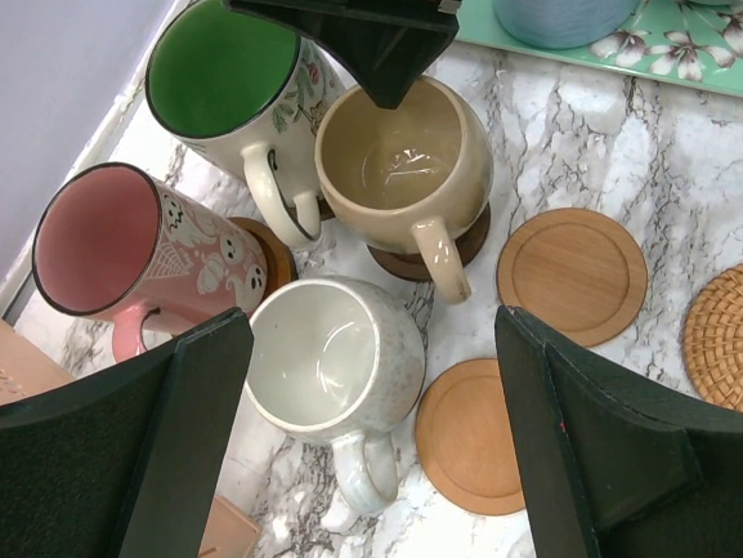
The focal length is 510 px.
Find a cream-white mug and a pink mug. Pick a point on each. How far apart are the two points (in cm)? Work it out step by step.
Cream-white mug: pixel (322, 371), depth ≈ 33.0 cm
Pink mug: pixel (95, 242), depth ≈ 30.1 cm
Offset across the image ≈ 15.6 cm
Depth offset = 33.0 - 30.1 = 2.9 cm
Total distance = √(offset across the image² + depth offset²) = √(15.6² + 2.9²) = 15.9 cm
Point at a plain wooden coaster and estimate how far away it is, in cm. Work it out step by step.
Location: (477, 434)
Edge pixels: (449, 367), (478, 513)
Size in pixels = √((478 - 449)² + (513 - 367)²) = 149 px
Real size ≈ 8.5 cm
Distance from the camera = focal length × real size / size in pixels = 510 × 8.5 / 149 = 29.1 cm
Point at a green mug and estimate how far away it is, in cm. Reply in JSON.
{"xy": [224, 68], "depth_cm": 34.0}
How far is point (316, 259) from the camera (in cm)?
37.3
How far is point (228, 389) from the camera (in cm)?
12.9
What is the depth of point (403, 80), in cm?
25.1
